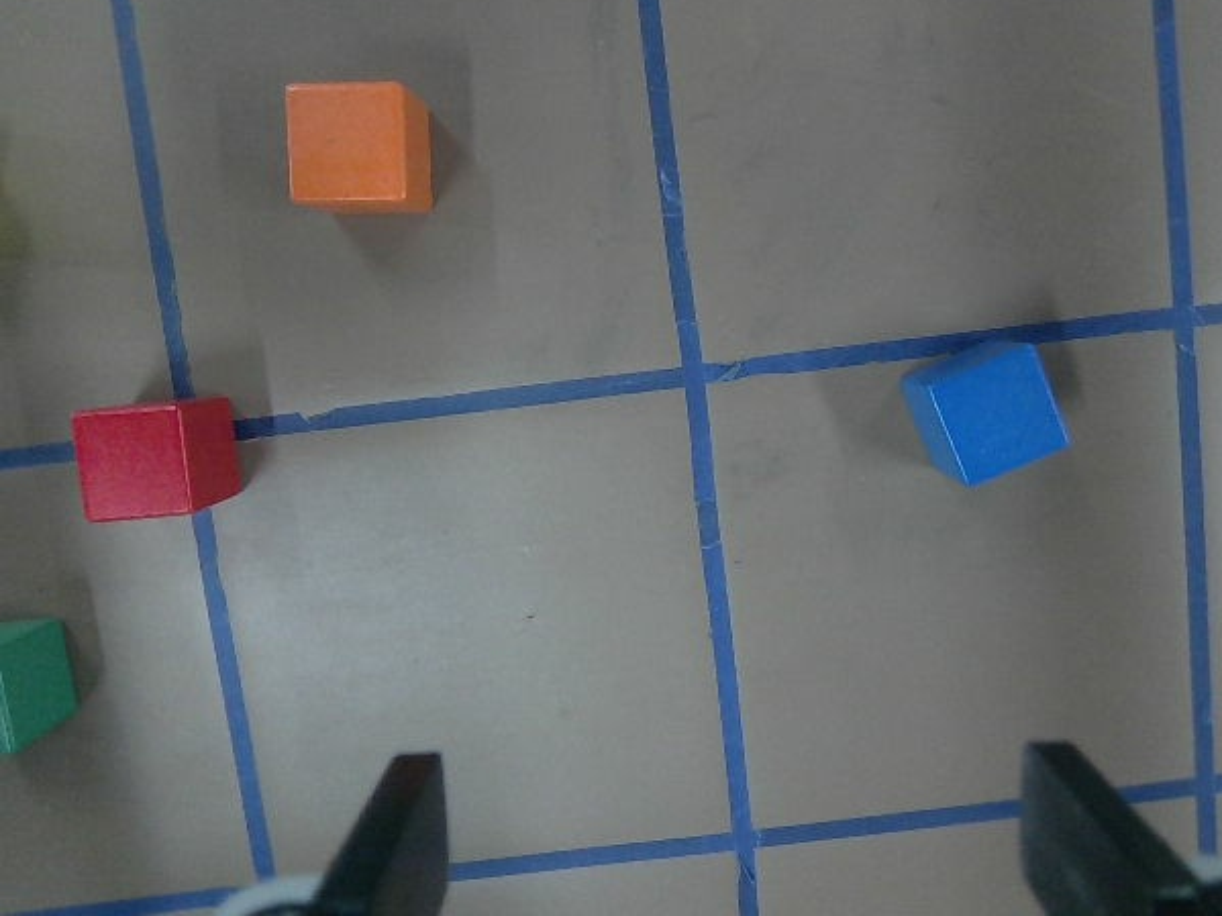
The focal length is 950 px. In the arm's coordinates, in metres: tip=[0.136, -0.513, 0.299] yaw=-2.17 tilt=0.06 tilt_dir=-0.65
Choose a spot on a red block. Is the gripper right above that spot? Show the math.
Red block: at (156, 458)
Going straight down, the gripper lands at: (682, 510)
Offset right in the image ≈ -0.228 m
Offset up in the image ≈ 0.034 m
Image right, in the arm's axes = (cos(yaw), sin(yaw)) = (cos(-2.17), sin(-2.17)) = (-0.564, -0.826)
Image up, in the arm's axes = (-sin(yaw), cos(yaw)) = (0.826, -0.564)
Move = offset right × image right + offset up × image up = -0.228 × (-0.564, -0.826) + 0.034 × (0.826, -0.564) = (0.157, 0.169) m
Target = tip + move = (0.136, -0.513) + (0.157, 0.169) = (0.293, -0.344) m
Length of the move = √(0.157² + 0.169²) = 0.231 m
Lined up (within 0.02 m)? 0.231 ≥ 0.02, so no
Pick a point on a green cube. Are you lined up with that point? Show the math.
Green cube: at (37, 696)
Going straight down, the gripper lands at: (682, 510)
Offset right in the image ≈ -0.306 m
Offset up in the image ≈ -0.080 m
Image right, in the arm's axes = (cos(yaw), sin(yaw)) = (cos(-2.17), sin(-2.17)) = (-0.564, -0.826)
Image up, in the arm's axes = (-sin(yaw), cos(yaw)) = (0.826, -0.564)
Move = offset right × image right + offset up × image up = -0.306 × (-0.564, -0.826) + (-0.080) × (0.826, -0.564) = (0.107, 0.298) m
Target = tip + move = (0.136, -0.513) + (0.107, 0.298) = (0.243, -0.215) m
Length of the move = √(0.107² + 0.298²) = 0.317 m
Lined up (within 0.02 m)? 0.317 ≥ 0.02, so no
